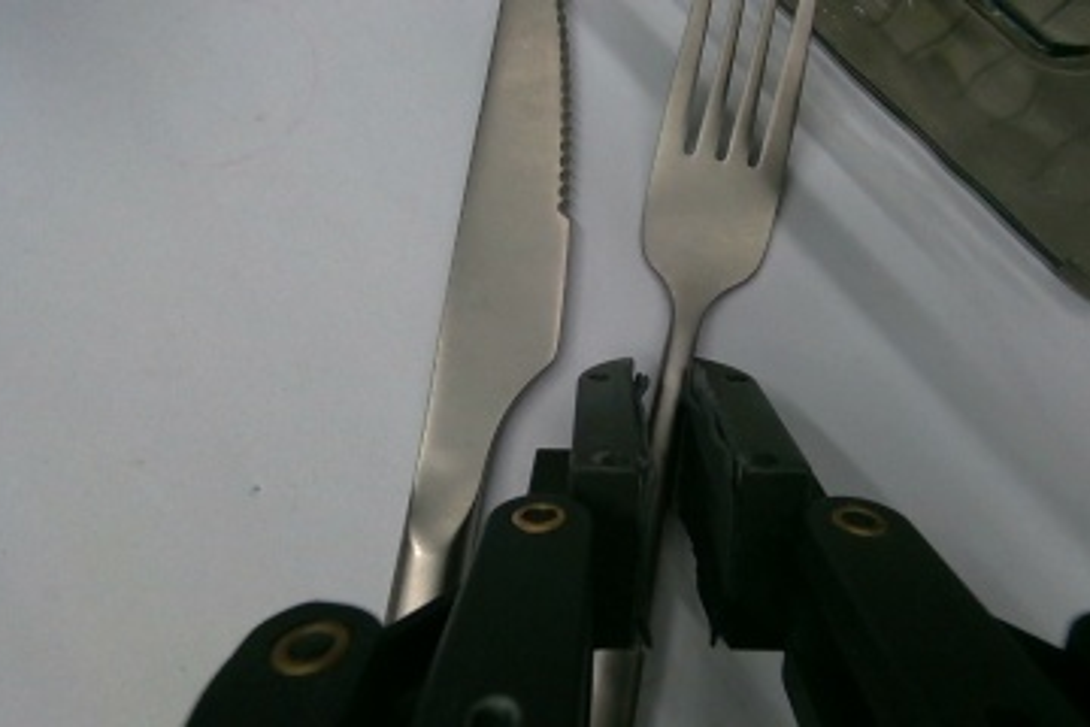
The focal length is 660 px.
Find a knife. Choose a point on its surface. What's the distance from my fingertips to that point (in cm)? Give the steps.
Where the fingertips would meet: at (644, 401), depth ≈ 11.2 cm
Knife: at (501, 310), depth ≈ 11.7 cm
Forward = object depth - fingertip depth = 11.7 - 11.2 = 0.5 cm
Right of the fingertips ≈ -2.5 cm
Down from the fingertips ≈ -1.6 cm
Straight-line distance = √(forward² + right² + down²) = √(0.5² + (-2.5)² + (-1.6)²) = 3.0 cm
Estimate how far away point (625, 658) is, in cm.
9.1
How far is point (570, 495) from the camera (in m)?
0.072
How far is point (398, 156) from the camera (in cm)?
12.7
